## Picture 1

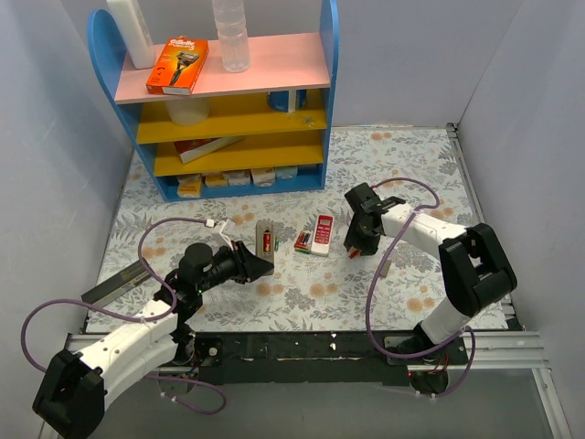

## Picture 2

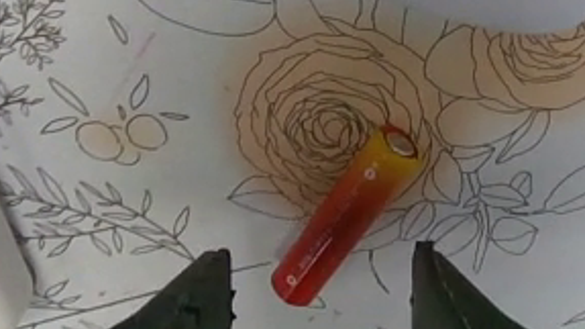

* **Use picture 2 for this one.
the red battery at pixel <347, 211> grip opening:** 0.010m
